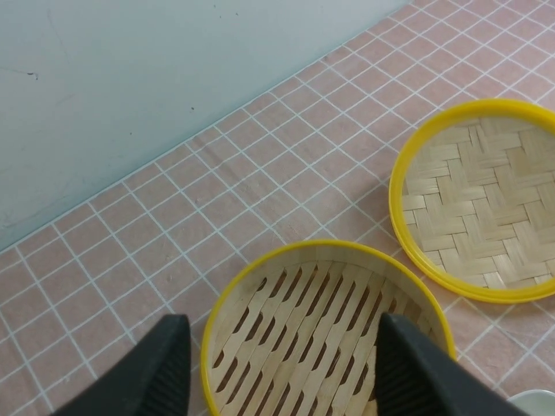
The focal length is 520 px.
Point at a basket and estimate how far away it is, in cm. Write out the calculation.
Location: (503, 198)
Edges: (502, 99), (502, 302)
Size in the image = 302 - 99 = 203 px
Physical size ≈ 22.7 cm
Distance from the camera = focal length × physical size / size in the image = 520 × 22.7 / 203 = 58.1 cm
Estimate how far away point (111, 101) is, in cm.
57.7
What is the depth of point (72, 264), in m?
0.605
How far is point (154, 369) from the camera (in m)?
0.091
